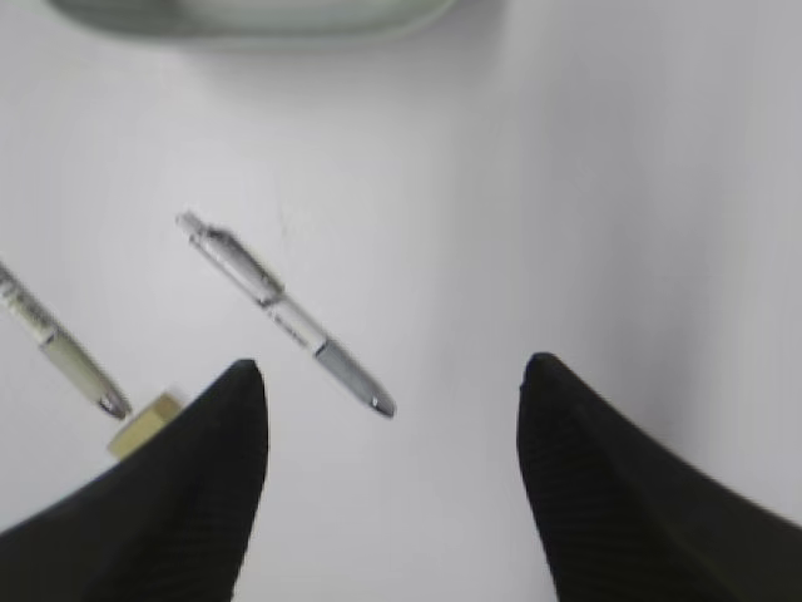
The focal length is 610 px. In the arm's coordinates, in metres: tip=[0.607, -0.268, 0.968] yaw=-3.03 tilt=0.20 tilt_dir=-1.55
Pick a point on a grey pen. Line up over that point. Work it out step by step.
Grey pen: pixel (221, 247)
Where the gripper would land: (383, 243)
Offset right in the image ≈ -0.076 m
Offset up in the image ≈ 0.001 m
Image right, in the arm's axes = (cos(yaw), sin(yaw)) = (cos(-3.03), sin(-3.03)) = (-0.994, -0.111)
Image up, in the arm's axes = (-sin(yaw), cos(yaw)) = (0.111, -0.994)
Move = offset right × image right + offset up × image up = -0.076 × (-0.994, -0.111) + 0.001 × (0.111, -0.994) = (0.076, 0.007) m
Target = tip + move = (0.607, -0.268) + (0.076, 0.007) = (0.683, -0.261) m
Distance to move = √(0.076² + 0.007²) = 0.076 m
Already lined up (within 0.02 m)? 0.076 ≥ 0.02, so no
